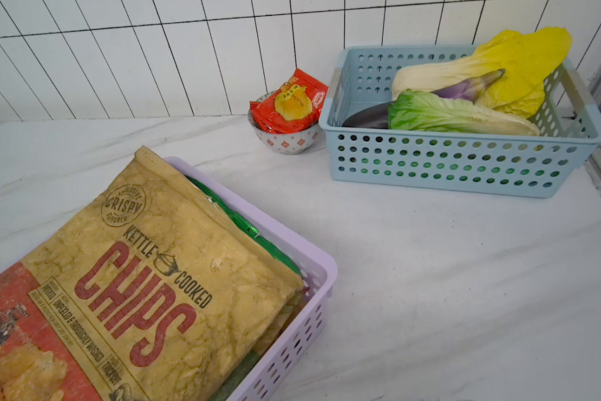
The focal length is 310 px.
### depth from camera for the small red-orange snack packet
0.447 meters

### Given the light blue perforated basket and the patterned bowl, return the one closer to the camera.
the light blue perforated basket

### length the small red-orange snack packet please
0.114 meters

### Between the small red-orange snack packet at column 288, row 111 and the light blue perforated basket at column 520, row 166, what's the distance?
0.298 meters

